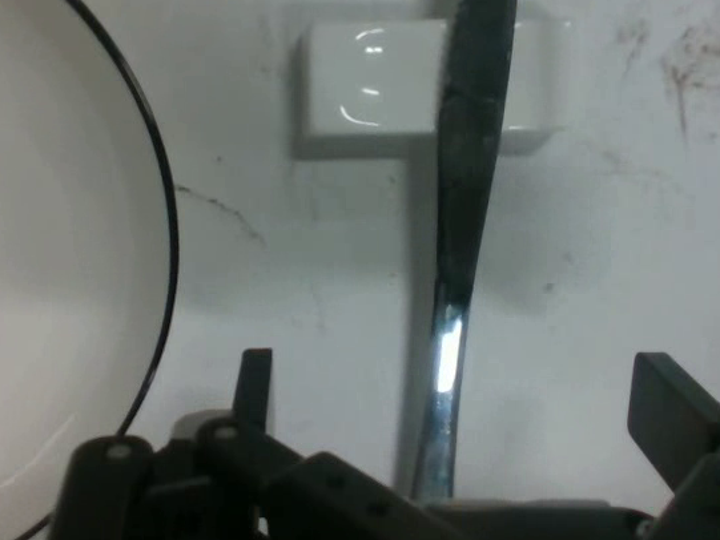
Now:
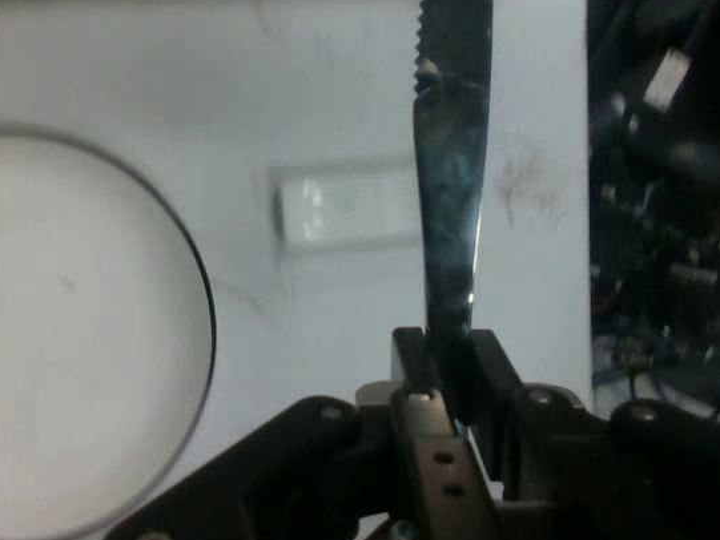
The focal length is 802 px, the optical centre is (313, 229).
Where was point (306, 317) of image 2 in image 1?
[330, 256]
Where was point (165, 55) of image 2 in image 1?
out of view
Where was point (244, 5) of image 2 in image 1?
out of view
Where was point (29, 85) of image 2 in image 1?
out of view
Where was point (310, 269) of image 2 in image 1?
[344, 179]
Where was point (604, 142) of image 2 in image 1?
hidden
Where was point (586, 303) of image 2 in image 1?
out of view
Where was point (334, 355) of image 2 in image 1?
[370, 322]
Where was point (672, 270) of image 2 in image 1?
out of view
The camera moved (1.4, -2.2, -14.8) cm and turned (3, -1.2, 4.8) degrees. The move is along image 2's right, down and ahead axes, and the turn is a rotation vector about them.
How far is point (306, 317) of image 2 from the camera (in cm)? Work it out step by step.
Same point in image 1: (330, 256)
Lens distortion: small
With the camera's turn undone = (330, 256) rotated by (-3, 1.2, -4.8) degrees = (351, 296)
Shift in x = 351 − 306 = 45 px
Pixels from centre = 351 − 313 = 38 px
Depth = (focal length × move right − pixels from centre × move ahead) / shift = (802 × 1.4 − 38 × (-14.8)) / 45 = (1122.8 − (-562.4)) / 45 = 1685.2 / 45 = 37.4 cm
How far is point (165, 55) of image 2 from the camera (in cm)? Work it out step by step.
Same point in image 1: out of view, so can't triangulate
Depth ≈ 37.5 cm
